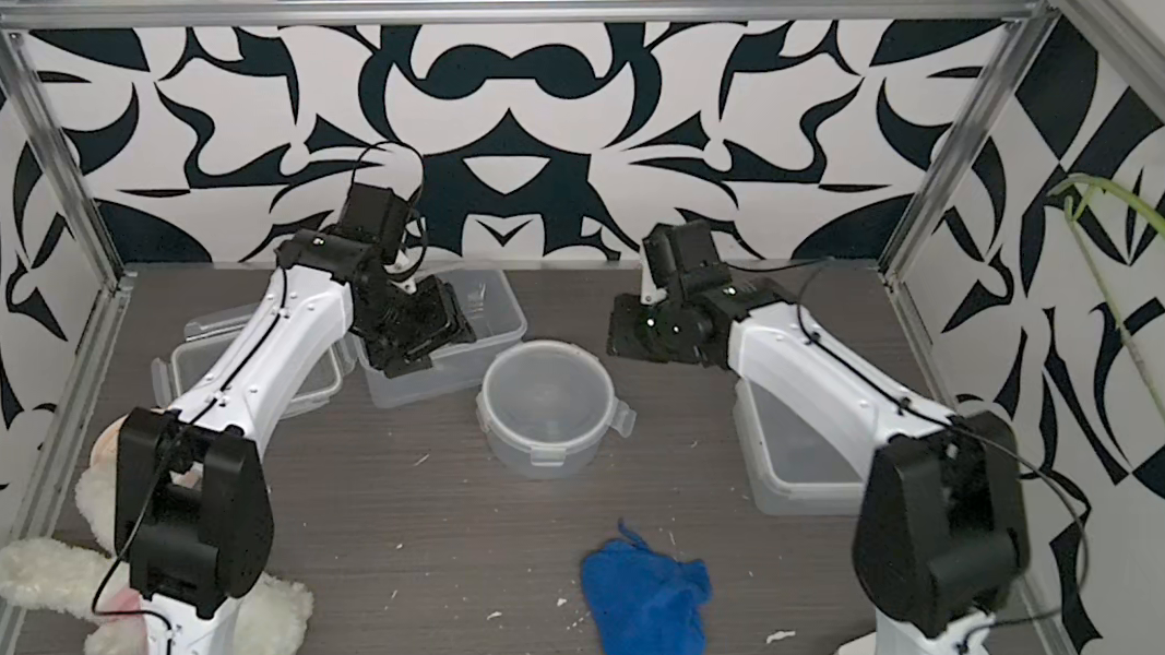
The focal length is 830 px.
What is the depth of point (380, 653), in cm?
87.0
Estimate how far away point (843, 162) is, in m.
1.14
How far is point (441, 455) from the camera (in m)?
1.02
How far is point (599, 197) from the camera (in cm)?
118.6
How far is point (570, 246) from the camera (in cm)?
125.3
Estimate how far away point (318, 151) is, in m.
1.12
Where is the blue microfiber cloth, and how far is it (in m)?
(650, 603), 0.859 m
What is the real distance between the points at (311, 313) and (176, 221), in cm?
66.8
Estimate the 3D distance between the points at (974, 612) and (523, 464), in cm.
48.3
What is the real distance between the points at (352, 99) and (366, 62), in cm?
5.6
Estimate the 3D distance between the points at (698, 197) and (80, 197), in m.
0.86
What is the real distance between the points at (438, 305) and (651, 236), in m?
0.22
